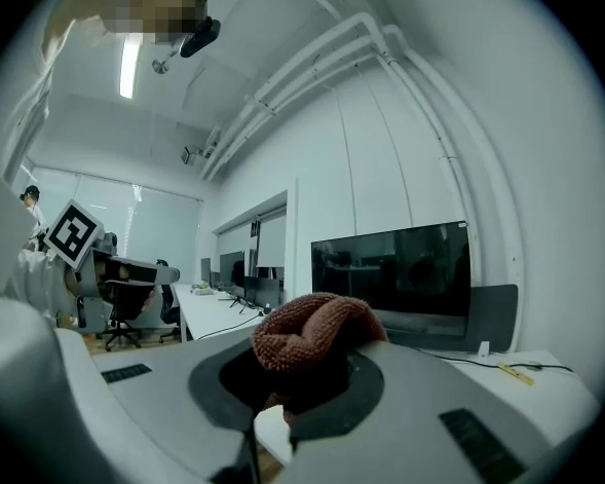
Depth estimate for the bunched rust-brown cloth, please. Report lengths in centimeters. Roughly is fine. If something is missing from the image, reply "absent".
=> Approximately 7cm.
